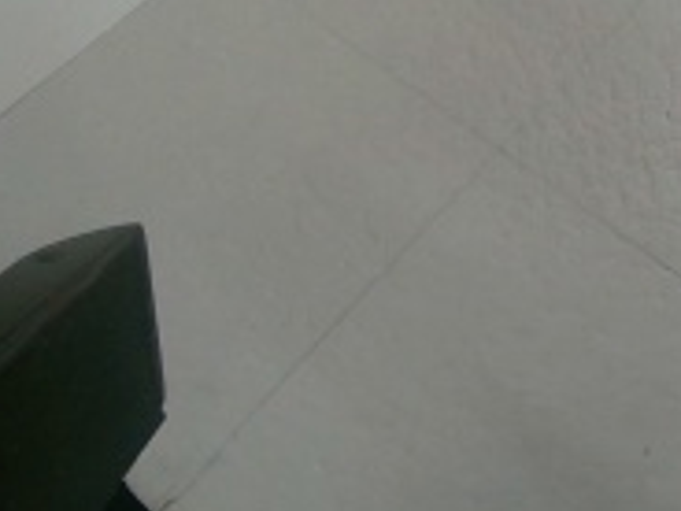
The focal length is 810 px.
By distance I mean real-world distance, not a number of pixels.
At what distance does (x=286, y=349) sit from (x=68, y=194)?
0.227 feet

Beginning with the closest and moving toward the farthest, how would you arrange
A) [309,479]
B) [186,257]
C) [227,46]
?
[309,479], [186,257], [227,46]

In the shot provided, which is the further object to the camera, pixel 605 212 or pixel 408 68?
pixel 408 68

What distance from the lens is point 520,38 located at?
0.204 metres

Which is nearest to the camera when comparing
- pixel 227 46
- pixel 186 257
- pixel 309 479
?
pixel 309 479

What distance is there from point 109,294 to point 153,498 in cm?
10.4

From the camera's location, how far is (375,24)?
213 millimetres

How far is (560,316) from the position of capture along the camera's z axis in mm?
173

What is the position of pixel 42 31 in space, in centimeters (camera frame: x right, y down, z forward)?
(-7.9, -6.1, 23.0)

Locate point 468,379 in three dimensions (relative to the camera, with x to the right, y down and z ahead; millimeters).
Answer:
(28, 26, 171)

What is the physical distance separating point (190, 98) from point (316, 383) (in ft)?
0.274

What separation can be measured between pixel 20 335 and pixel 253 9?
0.169 metres

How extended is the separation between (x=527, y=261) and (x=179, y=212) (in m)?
0.083

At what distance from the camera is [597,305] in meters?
0.172

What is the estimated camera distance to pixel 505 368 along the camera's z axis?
0.171 meters

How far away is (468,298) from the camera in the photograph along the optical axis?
179 millimetres

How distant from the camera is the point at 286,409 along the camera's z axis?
0.176 metres

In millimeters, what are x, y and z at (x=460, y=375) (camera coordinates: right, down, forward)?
(26, 26, 172)

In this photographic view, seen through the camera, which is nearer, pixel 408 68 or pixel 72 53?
pixel 408 68

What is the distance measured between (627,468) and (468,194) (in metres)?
0.071

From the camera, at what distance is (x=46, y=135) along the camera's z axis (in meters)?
0.216

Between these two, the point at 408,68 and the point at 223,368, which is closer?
the point at 223,368

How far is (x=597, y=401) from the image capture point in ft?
0.539
